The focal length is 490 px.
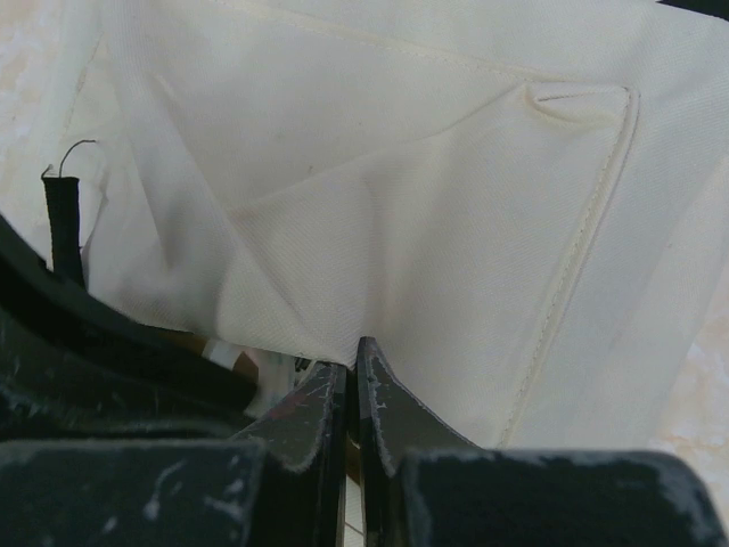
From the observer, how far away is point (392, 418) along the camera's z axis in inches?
3.33

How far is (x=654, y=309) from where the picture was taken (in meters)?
0.20

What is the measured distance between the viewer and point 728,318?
10.67 inches

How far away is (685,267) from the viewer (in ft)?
0.65

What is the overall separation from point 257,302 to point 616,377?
5.80 inches

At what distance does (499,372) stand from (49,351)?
0.14 m

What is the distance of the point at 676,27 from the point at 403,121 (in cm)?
11.7

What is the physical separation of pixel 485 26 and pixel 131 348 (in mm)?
185

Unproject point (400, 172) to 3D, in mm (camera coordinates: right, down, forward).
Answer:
(14, -38, 186)

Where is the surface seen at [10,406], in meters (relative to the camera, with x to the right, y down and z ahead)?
(-0.060, 0.023, 0.083)

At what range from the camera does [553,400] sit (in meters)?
0.19

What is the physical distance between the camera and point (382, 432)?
7.8cm

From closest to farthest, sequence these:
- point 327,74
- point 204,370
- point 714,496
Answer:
1. point 204,370
2. point 327,74
3. point 714,496

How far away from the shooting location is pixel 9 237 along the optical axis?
0.10 metres

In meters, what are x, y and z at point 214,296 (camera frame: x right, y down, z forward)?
(-0.043, 0.007, 0.142)

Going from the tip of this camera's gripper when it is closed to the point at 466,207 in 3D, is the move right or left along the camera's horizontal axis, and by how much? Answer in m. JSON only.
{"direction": "right", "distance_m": 0.041}

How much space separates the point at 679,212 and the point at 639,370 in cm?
6.7

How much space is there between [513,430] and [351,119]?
0.444 feet

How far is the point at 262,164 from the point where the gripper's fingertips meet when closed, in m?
0.09

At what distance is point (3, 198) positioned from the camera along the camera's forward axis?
0.32 m

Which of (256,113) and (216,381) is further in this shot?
(256,113)

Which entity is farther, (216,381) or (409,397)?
(216,381)

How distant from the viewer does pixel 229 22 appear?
0.681ft

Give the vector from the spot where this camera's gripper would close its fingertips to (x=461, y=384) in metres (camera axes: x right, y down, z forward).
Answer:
(0.038, 0.019, 0.030)

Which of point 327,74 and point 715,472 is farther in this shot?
point 715,472

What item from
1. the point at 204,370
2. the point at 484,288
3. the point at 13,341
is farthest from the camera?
the point at 484,288

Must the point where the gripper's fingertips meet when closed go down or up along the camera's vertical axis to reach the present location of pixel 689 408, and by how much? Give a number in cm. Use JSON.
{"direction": "down", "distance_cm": 5.3}
